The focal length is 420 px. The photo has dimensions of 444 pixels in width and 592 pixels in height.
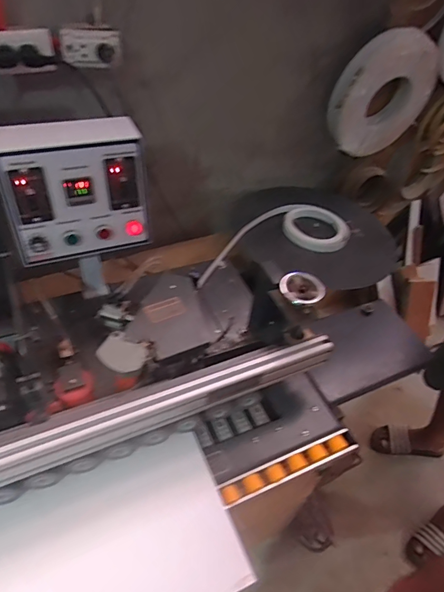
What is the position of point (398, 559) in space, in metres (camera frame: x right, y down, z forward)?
(0.538, 0.802, 1.265)

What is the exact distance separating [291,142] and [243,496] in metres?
0.96

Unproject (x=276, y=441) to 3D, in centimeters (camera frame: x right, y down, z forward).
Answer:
(10.0, 26.6, 76.2)

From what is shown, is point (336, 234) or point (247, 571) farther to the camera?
point (336, 234)

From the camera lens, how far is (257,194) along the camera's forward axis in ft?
4.31

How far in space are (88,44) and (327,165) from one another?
0.78 metres

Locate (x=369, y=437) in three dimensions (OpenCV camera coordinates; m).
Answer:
(0.530, 0.506, 1.490)

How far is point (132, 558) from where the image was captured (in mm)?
627

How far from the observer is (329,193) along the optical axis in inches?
50.81

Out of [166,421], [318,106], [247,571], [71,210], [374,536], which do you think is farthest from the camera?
[374,536]

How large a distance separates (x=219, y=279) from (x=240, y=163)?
408mm

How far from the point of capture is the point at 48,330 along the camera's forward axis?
0.84 m

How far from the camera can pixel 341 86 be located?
110.0cm

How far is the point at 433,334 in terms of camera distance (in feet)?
6.32

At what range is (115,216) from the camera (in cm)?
80.8

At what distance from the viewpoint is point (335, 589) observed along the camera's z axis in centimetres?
122.3

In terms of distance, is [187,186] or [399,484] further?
[399,484]

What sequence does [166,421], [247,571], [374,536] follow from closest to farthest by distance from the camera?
[247,571], [166,421], [374,536]

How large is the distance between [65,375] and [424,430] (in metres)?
1.24

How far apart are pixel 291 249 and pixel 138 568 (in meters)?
0.80

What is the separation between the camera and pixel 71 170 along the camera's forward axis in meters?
0.73

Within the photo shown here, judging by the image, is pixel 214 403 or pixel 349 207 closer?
pixel 214 403

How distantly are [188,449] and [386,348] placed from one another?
0.49 meters
